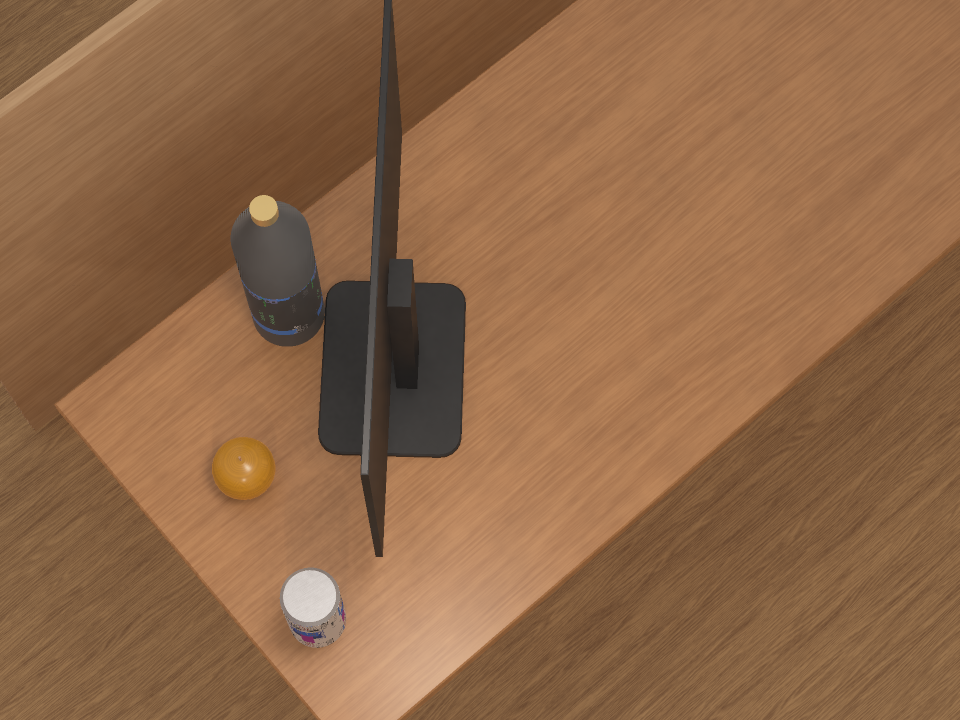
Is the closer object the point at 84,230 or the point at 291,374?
the point at 291,374

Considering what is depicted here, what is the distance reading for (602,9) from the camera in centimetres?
257.5

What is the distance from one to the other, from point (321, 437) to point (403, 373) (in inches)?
5.03

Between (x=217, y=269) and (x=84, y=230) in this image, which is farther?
(x=217, y=269)

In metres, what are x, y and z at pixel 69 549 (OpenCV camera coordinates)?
(-0.638, 0.294, 3.115)

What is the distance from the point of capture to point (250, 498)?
232.2 cm

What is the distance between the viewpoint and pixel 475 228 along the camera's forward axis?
2.47 meters

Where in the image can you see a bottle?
(278, 271)

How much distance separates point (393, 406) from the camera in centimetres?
238.2

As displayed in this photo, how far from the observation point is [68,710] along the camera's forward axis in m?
3.03

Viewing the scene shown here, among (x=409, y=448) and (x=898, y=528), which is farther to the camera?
(x=898, y=528)

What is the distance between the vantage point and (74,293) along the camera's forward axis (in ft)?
9.51

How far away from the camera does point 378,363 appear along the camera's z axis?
2029 millimetres

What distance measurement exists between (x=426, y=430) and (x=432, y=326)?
13.2cm

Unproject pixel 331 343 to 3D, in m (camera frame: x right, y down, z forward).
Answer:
(-0.178, -0.020, 2.409)

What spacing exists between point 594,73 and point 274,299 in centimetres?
55.1

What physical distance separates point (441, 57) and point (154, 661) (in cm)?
104.2

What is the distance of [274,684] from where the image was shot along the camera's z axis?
9.989 feet
